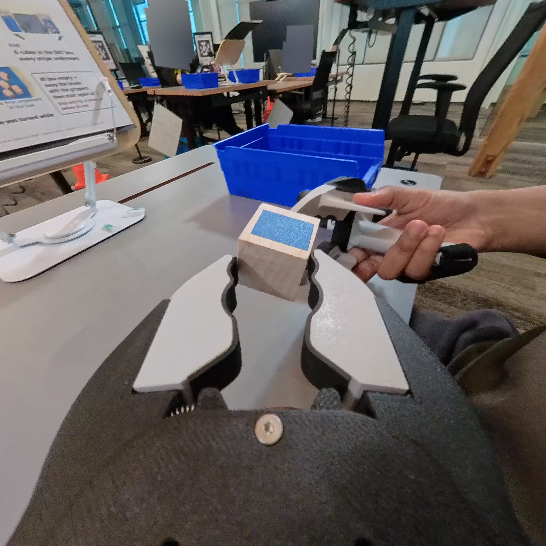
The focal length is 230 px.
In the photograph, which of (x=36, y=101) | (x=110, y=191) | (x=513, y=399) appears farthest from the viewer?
(x=110, y=191)

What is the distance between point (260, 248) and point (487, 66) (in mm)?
2190

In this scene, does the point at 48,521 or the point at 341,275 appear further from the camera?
the point at 341,275

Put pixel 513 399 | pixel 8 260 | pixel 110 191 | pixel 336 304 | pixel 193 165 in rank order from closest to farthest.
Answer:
pixel 336 304
pixel 513 399
pixel 8 260
pixel 110 191
pixel 193 165

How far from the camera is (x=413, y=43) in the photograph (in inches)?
181.41

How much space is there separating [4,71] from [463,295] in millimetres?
1612

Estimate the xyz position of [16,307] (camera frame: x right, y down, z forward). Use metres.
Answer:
(-0.324, 0.043, 0.290)

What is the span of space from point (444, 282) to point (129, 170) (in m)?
3.42

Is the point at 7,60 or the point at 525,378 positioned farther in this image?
the point at 7,60

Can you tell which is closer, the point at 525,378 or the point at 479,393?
the point at 525,378

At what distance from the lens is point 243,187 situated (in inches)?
18.99

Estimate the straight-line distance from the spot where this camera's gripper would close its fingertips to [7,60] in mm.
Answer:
419

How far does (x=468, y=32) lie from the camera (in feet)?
14.66

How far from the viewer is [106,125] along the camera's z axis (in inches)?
13.78

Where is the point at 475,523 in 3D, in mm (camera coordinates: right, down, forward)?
(34, 42, 38)

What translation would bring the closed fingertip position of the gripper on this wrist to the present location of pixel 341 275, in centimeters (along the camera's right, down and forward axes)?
(3.3, 1.0, -3.8)

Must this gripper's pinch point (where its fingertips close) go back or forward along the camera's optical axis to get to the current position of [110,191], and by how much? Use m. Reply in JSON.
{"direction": "forward", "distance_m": 0.412}

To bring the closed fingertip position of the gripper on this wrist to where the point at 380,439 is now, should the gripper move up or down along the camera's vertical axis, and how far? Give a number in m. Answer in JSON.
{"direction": "down", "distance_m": 0.044}

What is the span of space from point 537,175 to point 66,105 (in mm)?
3438

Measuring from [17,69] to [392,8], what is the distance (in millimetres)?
1679

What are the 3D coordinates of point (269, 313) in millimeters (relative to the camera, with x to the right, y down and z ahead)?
(-4, 47, 267)

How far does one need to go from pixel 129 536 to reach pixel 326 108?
189.04 inches

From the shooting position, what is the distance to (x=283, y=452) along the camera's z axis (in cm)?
4.7

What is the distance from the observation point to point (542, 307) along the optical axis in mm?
1097

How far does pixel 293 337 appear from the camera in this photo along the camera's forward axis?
24.2 centimetres

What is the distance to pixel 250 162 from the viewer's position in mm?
428

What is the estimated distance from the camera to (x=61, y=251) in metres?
0.37
